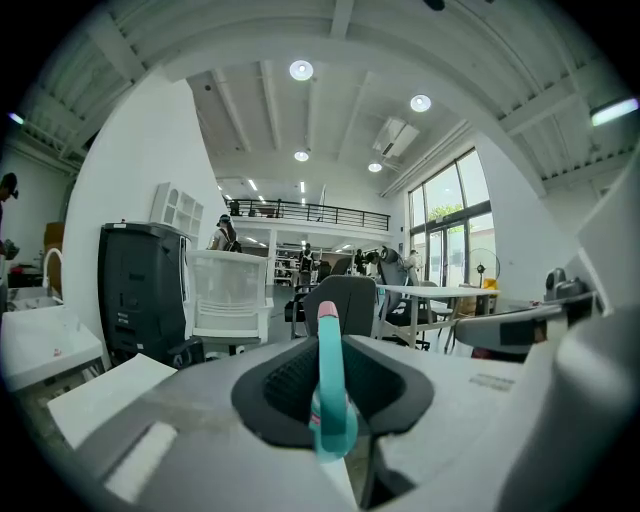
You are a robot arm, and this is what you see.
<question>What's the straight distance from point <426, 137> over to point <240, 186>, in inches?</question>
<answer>281.5 in</answer>
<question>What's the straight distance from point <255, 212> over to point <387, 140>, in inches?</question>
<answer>202.9 in</answer>
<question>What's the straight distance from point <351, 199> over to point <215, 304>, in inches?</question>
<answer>233.2 in</answer>
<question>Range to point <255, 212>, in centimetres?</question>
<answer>552.0 cm</answer>
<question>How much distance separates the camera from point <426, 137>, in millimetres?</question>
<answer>3259 mm</answer>
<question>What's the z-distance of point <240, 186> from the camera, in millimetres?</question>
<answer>5746 mm</answer>
